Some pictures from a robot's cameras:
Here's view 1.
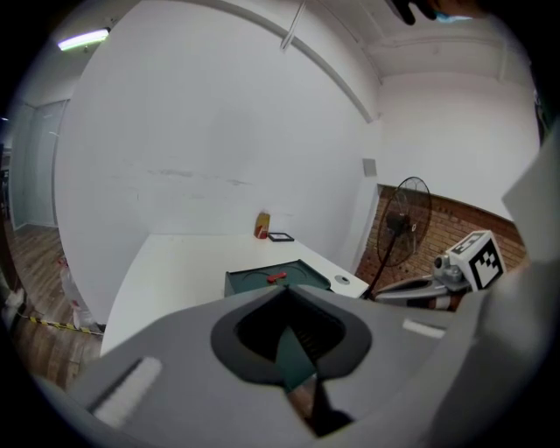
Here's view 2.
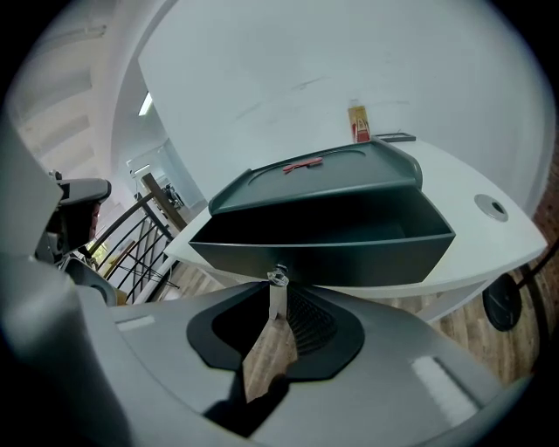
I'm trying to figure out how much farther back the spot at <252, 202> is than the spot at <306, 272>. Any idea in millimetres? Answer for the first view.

By about 326 mm.

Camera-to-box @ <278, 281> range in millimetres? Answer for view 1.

It's 311 mm away.

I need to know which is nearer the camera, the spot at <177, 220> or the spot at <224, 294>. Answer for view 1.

The nearer one is the spot at <224, 294>.

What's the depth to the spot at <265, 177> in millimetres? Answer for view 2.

I'd say 209 mm.

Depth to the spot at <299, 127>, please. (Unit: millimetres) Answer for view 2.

Roughly 510 mm.

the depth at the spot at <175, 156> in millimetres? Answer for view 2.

It's about 3133 mm away.

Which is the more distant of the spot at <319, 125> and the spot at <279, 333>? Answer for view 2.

That would be the spot at <279, 333>.

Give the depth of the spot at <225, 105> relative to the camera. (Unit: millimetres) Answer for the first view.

It's roughly 463 mm from the lens.

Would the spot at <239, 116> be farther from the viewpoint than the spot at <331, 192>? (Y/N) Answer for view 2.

Y

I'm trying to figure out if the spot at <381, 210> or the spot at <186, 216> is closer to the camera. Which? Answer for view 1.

It's the spot at <186, 216>.

